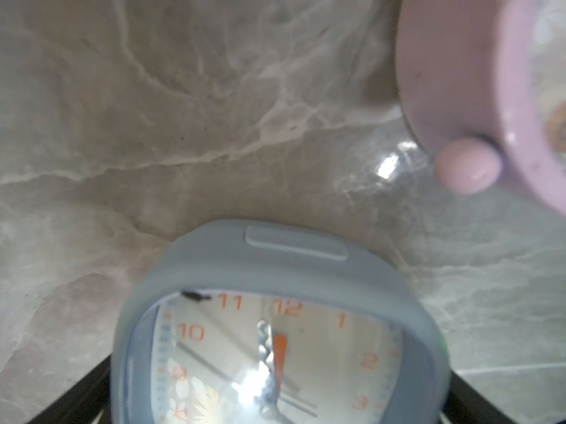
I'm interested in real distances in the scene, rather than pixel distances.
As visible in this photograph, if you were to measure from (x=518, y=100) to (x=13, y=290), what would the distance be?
0.610 feet

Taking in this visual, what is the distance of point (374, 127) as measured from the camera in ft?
0.256

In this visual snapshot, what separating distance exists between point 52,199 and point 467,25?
0.435 ft

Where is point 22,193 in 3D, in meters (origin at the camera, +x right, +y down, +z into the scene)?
(-0.102, -0.007, 0.085)

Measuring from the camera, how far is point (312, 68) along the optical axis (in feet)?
0.234

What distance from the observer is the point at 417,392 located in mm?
75

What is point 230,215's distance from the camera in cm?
9.0

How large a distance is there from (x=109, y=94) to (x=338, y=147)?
3.00 inches

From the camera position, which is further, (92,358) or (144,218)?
(92,358)

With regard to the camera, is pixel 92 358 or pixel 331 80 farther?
pixel 92 358

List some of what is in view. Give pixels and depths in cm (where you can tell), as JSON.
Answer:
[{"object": "round lilac plastic clock", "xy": [514, 110], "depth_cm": 4.3}, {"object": "square grey-blue plastic alarm clock", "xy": [279, 330]}]

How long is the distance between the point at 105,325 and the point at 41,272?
0.037m

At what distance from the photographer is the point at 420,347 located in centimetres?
7.0

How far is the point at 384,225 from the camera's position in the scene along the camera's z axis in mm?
92

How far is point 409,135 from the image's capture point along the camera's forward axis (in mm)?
79

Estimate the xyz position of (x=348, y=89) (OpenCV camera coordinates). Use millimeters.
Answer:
(20, -35, 74)

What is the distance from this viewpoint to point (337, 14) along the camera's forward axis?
66 mm
